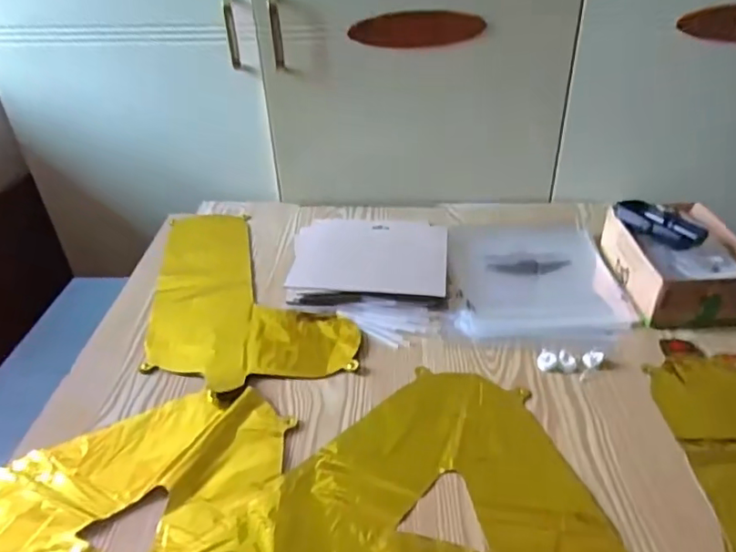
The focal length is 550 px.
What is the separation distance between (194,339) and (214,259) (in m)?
0.193

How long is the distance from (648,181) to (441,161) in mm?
445

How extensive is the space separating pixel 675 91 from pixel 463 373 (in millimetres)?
750

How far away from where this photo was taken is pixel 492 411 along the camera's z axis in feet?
1.820

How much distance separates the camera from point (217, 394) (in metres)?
0.580

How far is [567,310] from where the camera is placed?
0.690 m

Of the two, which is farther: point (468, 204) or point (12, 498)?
point (468, 204)

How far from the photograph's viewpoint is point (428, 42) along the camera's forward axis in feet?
2.819

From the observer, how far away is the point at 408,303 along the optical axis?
701 millimetres

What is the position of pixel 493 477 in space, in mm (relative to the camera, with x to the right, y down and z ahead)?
(112, 180, 490)

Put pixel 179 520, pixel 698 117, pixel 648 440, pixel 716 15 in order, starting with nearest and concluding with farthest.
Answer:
pixel 179 520
pixel 648 440
pixel 716 15
pixel 698 117

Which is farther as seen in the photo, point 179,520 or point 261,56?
point 261,56

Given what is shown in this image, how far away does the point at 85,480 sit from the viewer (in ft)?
1.653

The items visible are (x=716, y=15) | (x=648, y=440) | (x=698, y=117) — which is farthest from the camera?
(x=698, y=117)

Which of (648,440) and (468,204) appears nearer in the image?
(648,440)

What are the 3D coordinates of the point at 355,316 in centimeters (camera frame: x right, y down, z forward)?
(-1.5, 5.0, 68.3)

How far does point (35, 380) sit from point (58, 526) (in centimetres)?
26.9

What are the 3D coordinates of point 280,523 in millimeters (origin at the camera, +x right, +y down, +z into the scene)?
(-73, 206, 459)

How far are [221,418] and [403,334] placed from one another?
0.746 feet

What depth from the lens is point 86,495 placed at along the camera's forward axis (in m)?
0.487

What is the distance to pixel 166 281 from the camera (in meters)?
0.755

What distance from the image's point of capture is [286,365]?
2.030 feet

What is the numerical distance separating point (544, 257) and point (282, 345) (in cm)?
39.0
